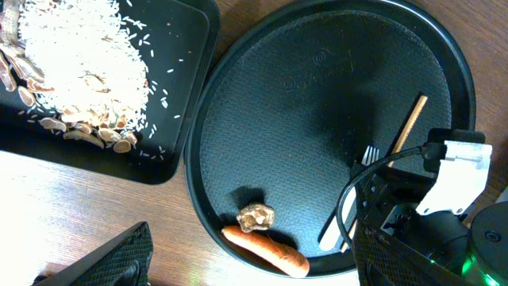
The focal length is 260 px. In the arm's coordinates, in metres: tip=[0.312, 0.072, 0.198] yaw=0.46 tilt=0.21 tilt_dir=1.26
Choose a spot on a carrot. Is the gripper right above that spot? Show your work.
Carrot: pixel (274, 251)
Spot straight below the gripper: (226, 119)
Gap right in the image ≈ 0.057 m
Gap up in the image ≈ -0.171 m
Image right, in the arm's axes = (cos(yaw), sin(yaw)) = (cos(0.46), sin(0.46)) = (0.896, 0.444)
Image up, in the arm's axes = (-sin(yaw), cos(yaw)) = (-0.444, 0.896)
Move = gap right × image right + gap up × image up = 0.057 × (0.896, 0.444) + (-0.171) × (-0.444, 0.896) = (0.127, -0.128) m
Target = tip + move = (0.312, 0.072) + (0.127, -0.128) = (0.439, -0.056) m
Distance to move = √(0.127² + (-0.128)²) = 0.180 m
Lined up (within 0.02 m)? 0.180 ≥ 0.02, so no
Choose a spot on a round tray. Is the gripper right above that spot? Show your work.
Round tray: pixel (320, 79)
Spot straight below the gripper: (226, 119)
Gap right in the image ≈ 0.107 m
Gap up in the image ≈ 0.043 m
Image right, in the arm's axes = (cos(yaw), sin(yaw)) = (cos(0.46), sin(0.46)) = (0.896, 0.444)
Image up, in the arm's axes = (-sin(yaw), cos(yaw)) = (-0.444, 0.896)
Move = gap right × image right + gap up × image up = 0.107 × (0.896, 0.444) + 0.043 × (-0.444, 0.896) = (0.077, 0.086) m
Target = tip + move = (0.312, 0.072) + (0.077, 0.086) = (0.389, 0.158) m
Distance to move = √(0.077² + 0.086²) = 0.115 m
Lined up (within 0.02 m)? 0.115 ≥ 0.02, so no
